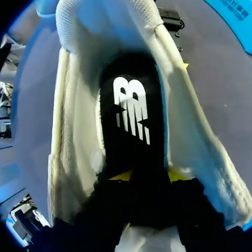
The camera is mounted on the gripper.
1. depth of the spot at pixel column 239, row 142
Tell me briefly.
Around 4.2 inches.
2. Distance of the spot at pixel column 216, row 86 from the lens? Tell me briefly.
Maybe 4.5 inches.
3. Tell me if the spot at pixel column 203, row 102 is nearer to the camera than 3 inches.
No
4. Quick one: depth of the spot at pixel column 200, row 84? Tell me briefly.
I'd say 4.6 inches.
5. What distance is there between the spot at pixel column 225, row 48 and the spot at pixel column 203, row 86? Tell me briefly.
Straight line: 4.9 inches.
